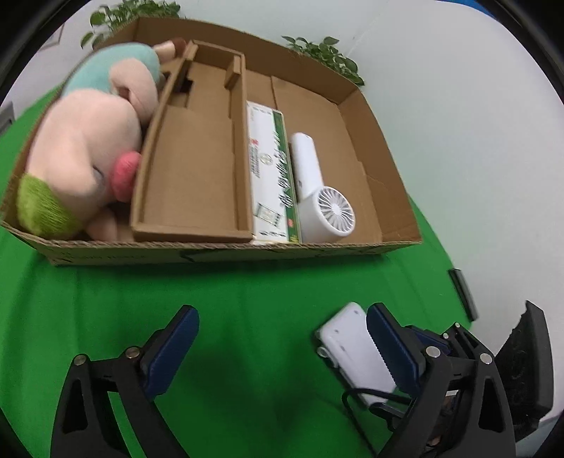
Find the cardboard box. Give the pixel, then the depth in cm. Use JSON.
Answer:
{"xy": [226, 252], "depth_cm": 15.2}

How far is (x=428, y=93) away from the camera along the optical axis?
0.540m

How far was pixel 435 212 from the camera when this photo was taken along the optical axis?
611mm

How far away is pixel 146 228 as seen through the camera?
11.1 centimetres

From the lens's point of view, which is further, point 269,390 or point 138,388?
point 269,390

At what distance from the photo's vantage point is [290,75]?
0.315 meters

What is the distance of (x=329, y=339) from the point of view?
0.182 metres

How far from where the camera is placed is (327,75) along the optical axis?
0.322 m

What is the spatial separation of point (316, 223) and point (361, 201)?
0.537 ft

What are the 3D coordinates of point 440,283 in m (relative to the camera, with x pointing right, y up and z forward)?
(0.403, -0.102, 0.441)

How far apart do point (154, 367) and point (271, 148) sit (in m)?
0.210

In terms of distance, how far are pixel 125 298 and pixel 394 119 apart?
0.979m

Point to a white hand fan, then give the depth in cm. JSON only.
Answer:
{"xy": [317, 194], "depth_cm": 20.3}

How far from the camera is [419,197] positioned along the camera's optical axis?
65.9 centimetres

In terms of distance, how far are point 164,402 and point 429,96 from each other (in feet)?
3.378

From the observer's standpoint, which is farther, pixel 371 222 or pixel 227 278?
pixel 371 222

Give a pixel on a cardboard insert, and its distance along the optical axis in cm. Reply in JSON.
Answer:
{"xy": [197, 159], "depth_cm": 15.4}

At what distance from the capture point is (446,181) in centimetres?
56.1

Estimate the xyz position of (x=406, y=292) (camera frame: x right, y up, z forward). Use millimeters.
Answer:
(218, -86, 330)

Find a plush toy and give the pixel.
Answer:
(85, 148)

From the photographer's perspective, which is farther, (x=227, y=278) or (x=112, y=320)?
(x=227, y=278)

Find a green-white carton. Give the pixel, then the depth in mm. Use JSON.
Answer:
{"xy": [271, 173], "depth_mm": 200}
